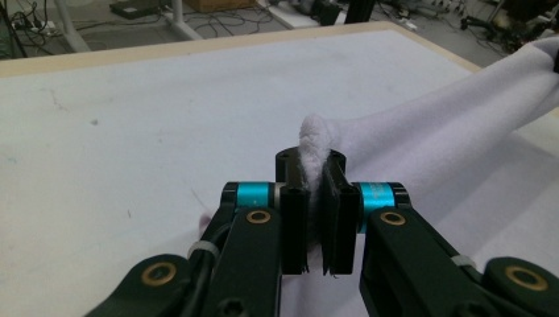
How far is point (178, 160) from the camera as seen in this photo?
0.223 meters

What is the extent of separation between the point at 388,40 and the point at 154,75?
39.2 cm

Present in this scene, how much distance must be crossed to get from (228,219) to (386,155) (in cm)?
9.0

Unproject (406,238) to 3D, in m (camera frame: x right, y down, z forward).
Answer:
(0.029, 0.018, 0.064)

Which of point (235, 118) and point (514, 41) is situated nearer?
point (235, 118)

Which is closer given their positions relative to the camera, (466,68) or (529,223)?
(529,223)

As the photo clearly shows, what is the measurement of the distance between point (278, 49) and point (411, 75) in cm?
19.2

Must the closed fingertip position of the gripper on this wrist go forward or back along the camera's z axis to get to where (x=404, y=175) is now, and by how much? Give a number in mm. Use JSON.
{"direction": "forward", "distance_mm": 26}

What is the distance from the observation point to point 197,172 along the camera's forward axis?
0.218 m

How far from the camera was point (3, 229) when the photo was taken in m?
0.165

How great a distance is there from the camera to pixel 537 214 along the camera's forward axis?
0.805 ft

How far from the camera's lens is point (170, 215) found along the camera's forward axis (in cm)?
18.8

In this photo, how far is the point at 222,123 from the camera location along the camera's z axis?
26.2cm

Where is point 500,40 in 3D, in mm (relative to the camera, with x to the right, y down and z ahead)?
(2212, -1184, 2845)

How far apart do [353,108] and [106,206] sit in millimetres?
251

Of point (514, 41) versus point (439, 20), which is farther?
point (439, 20)

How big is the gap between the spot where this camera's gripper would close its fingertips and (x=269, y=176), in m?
0.114

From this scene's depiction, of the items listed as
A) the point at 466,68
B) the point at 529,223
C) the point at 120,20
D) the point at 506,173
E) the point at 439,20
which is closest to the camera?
the point at 529,223

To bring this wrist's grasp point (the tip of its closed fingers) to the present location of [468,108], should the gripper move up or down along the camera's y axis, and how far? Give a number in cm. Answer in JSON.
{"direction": "up", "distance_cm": 3.7}

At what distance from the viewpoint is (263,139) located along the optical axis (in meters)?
0.257

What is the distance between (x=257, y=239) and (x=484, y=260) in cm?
21.4

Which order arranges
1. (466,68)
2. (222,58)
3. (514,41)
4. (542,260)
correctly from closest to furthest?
(542,260) → (222,58) → (466,68) → (514,41)

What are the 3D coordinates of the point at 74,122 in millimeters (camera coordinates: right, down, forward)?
(-169, -30, 234)

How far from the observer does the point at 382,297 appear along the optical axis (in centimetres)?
6.8

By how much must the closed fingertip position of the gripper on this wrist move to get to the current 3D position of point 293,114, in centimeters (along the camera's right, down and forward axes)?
(0.4, -5.2, 17.7)

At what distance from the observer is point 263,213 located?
2.84 inches

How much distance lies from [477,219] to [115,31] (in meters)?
2.013
